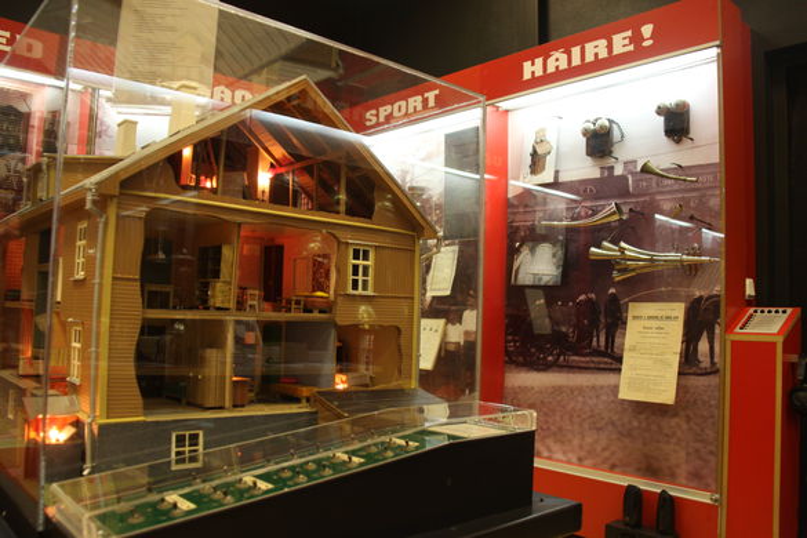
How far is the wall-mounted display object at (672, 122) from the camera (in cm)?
355.3
